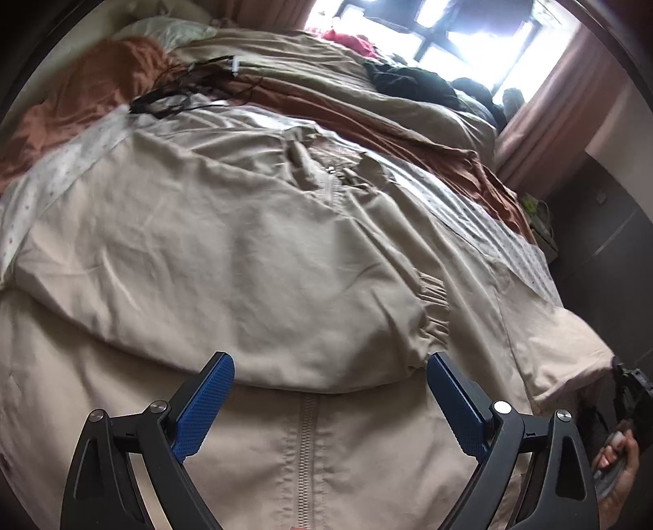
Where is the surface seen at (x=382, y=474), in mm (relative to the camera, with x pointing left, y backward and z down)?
(-39, -139, 136)

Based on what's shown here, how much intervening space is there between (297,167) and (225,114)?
233mm

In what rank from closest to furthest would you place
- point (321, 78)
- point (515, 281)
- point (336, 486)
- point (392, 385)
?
point (336, 486)
point (392, 385)
point (515, 281)
point (321, 78)

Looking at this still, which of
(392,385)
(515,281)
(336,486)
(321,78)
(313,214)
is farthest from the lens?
(321,78)

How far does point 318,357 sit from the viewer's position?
17.8 centimetres

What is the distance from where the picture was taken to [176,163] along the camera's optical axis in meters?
0.256

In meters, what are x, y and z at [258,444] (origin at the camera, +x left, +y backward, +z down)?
(0.044, -0.133, 0.103)

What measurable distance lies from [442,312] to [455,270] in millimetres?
129

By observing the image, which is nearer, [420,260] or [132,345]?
[132,345]

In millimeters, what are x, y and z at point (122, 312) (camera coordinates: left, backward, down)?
(155, -143, 21)

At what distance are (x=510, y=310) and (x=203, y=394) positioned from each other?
453mm

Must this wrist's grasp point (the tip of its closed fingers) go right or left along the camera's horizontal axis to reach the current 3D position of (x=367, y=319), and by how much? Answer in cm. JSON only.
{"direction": "right", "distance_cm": 3.2}

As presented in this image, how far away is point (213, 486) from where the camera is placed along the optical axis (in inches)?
4.05

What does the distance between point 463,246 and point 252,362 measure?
15.29 inches

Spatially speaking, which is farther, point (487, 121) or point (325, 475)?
point (487, 121)

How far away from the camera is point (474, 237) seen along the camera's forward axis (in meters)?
0.449

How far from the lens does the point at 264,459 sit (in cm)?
12.8

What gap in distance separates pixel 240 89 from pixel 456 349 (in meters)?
0.677

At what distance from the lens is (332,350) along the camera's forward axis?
18.1 cm

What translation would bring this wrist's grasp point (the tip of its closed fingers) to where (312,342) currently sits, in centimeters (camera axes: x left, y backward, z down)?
(1.1, -5.6, 1.0)

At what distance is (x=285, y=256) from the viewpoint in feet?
0.747

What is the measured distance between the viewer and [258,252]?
0.221 m

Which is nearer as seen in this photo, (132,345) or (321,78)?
(132,345)

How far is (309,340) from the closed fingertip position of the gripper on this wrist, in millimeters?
59

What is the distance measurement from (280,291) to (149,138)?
323 mm

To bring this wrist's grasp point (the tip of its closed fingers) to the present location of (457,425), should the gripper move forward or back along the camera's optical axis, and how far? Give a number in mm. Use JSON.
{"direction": "back", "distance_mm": 57}

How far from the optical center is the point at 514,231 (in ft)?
1.957
